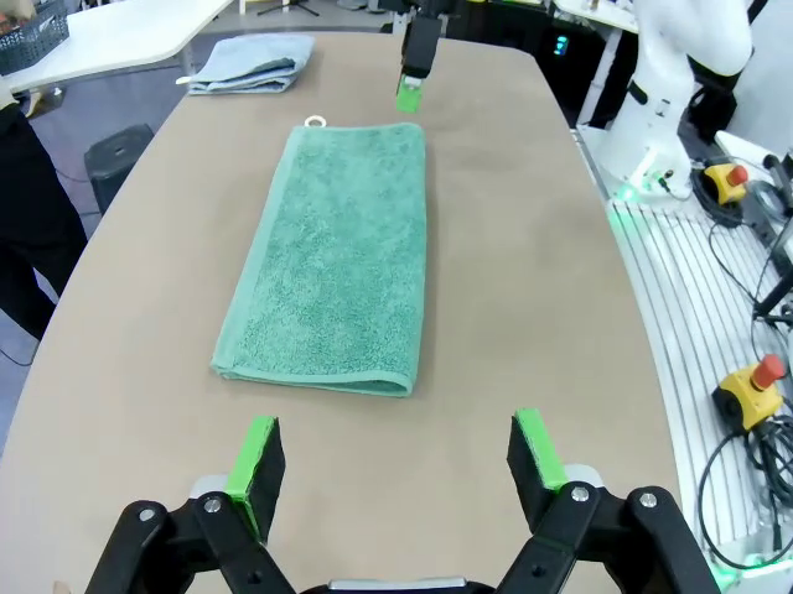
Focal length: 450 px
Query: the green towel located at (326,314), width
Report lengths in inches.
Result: 6.7 in.
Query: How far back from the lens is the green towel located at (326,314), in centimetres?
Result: 38.5 cm.
